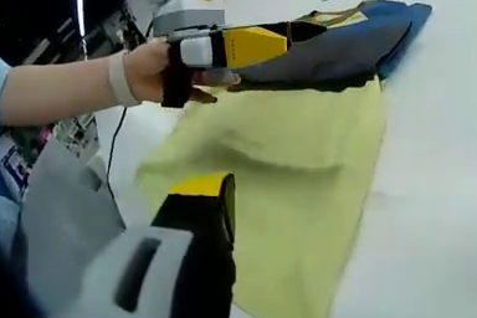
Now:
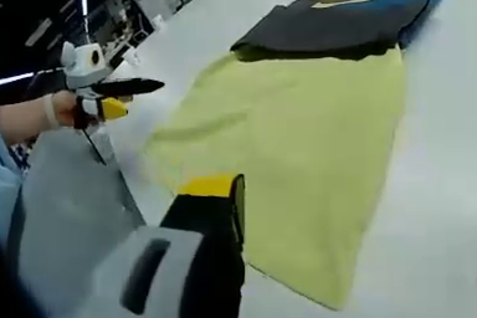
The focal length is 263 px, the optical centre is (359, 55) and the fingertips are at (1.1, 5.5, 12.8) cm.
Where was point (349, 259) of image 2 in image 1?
[326, 300]
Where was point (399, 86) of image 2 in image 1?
[378, 119]
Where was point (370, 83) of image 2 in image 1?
[349, 117]
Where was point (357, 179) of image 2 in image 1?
[334, 219]
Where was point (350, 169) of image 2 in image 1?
[326, 211]
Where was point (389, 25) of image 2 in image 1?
[370, 52]
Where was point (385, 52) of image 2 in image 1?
[364, 84]
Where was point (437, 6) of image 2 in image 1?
[421, 29]
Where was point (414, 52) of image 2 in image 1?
[394, 81]
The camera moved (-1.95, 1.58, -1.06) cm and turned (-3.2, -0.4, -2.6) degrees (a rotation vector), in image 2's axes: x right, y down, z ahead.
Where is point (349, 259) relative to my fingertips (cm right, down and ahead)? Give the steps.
Same point in image 1: (326, 300)
Lens distortion: too large to triangulate
Depth ≈ 11.7 cm
Right of the camera ≈ -0.6 cm
Down from the camera ≈ 11.7 cm
From the fingertips = (right, down, depth) − fingertips = (-0.6, 11.7, 11.7) − (1.1, 5.5, 12.8) = (-1.7, 6.2, -1.1) cm
Between the fingers? no
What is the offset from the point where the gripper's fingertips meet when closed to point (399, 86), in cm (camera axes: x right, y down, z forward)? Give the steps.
Same point in image 1: (378, 119)
Lens distortion: small
With the camera's turn undone = (378, 119) rotated by (3.2, 0.4, 2.6) degrees = (377, 104)
Disparity in x = 377 − 399 = -22 px
Pixels from centre = 377 − 359 = 18 px
Depth = (focal length × move right − pixels from centre × move ahead) ÷ disparity = (263 × (-1.95) − 18 × (-1.06)) ÷ (-22) = (-512.85 − (-19.08)) ÷ (-22) = -493.77 ÷ (-22) = 22.4 cm
Right of the camera = (x − centre x) × depth ÷ focal length = (399 − 359) × 22.4 ÷ 263 = 3.4 cm
Down from the camera = (y − centre y) × depth ÷ focal length = (86 − 55) × 22.4 ÷ 263 = 2.6 cm
From the fingertips = (right, down, depth) − fingertips = (3.4, 2.6, 22.4) − (1.1, 5.5, 12.8) = (2.3, -2.9, 9.6) cm
Between the fingers? no
